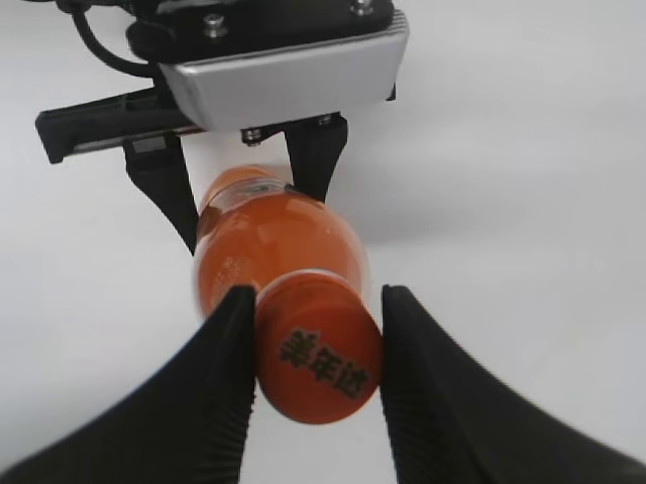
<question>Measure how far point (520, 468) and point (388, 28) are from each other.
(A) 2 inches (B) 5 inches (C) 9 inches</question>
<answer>B</answer>
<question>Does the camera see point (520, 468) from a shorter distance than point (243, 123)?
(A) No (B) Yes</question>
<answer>B</answer>
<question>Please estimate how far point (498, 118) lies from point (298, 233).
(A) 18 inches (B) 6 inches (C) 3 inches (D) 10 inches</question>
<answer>D</answer>
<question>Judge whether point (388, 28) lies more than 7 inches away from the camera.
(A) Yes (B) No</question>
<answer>B</answer>
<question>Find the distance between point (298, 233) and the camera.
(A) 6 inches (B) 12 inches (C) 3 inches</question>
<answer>A</answer>
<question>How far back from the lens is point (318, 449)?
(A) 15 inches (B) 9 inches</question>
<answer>A</answer>
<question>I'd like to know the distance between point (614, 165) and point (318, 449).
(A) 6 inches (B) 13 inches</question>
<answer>B</answer>
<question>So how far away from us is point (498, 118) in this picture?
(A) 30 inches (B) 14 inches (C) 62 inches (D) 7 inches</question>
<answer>B</answer>
